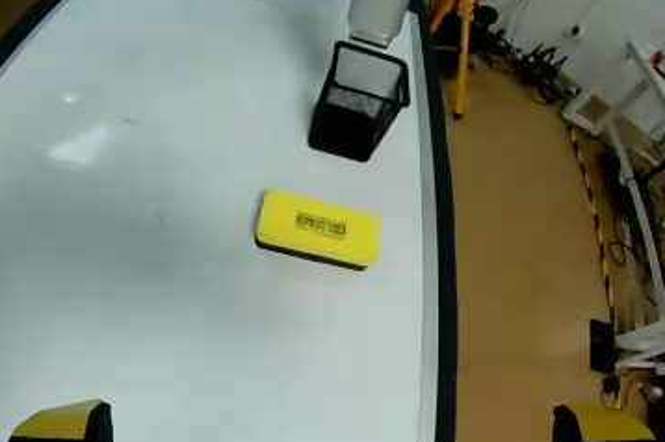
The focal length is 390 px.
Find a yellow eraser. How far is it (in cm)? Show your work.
Location: (296, 223)
Edge pixels: (259, 215), (378, 245)
Size in the image = sqrt((378 - 259)^2 + (245 - 215)^2) = 123 px
Actual size ≈ 10.9 cm
Distance = focal length * actual size / size in the image = 390 * 10.9 / 123 = 34.6 cm
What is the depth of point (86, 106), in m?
0.36
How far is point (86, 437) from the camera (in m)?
0.06
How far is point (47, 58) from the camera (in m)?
0.37
